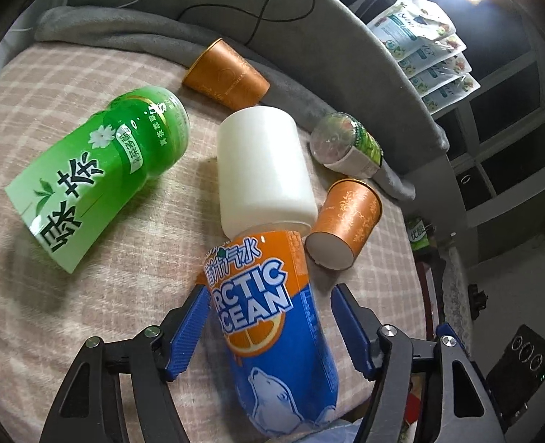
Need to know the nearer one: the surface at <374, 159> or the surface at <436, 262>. The surface at <374, 159>.
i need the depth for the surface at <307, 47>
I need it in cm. 24.3 cm.
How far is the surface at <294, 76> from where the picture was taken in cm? 29.2 cm.
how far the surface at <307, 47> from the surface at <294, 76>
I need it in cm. 5.7 cm.
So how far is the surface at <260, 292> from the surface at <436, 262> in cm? 110.7 cm.
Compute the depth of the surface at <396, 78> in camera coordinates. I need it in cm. 27.2 cm.
